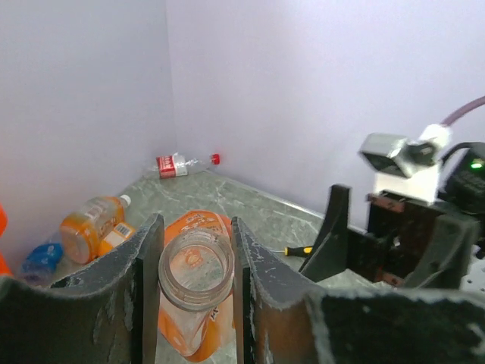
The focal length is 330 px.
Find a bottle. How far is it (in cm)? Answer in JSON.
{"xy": [91, 221], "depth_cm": 67.6}
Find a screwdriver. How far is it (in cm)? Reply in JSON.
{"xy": [292, 250], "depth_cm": 74.3}
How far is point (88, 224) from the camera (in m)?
0.671
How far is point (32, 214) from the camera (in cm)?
70.8
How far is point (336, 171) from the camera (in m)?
0.812
